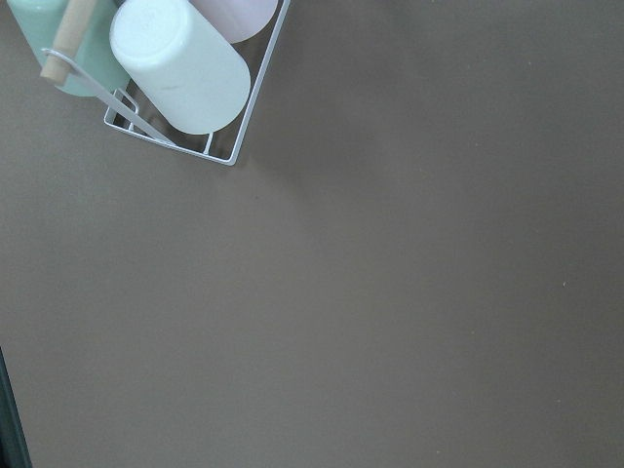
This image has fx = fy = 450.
Find the distance between the surface at (557, 100) and the surface at (280, 107). Answer in cm.
Estimated: 25.5 centimetres.
Quick one: depth of the surface at (431, 61)? Answer in cm.
The surface at (431, 61) sits about 42.6 centimetres away.
From the camera's point of view, is the surface at (280, 107) more than 100 centimetres away? Yes or no?
no
Please determine how far apart the surface at (502, 72) and the surface at (442, 384) are. Answer in cm.
About 29.0 centimetres apart.
Quick one: depth of the surface at (40, 255)? Answer in cm.
Depth: 44.1 centimetres.
